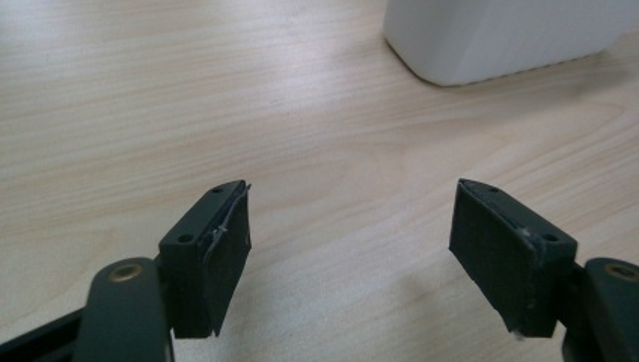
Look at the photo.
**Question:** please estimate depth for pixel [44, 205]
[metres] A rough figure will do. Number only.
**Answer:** 0.13

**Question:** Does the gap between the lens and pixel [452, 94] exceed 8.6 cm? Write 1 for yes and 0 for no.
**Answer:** 1

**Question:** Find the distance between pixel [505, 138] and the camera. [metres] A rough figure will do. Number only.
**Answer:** 0.16

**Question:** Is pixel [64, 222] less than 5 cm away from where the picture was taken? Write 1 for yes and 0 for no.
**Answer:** 0

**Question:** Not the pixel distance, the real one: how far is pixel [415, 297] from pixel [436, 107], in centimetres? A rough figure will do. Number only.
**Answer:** 10

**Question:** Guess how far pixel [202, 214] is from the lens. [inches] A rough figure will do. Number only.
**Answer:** 3

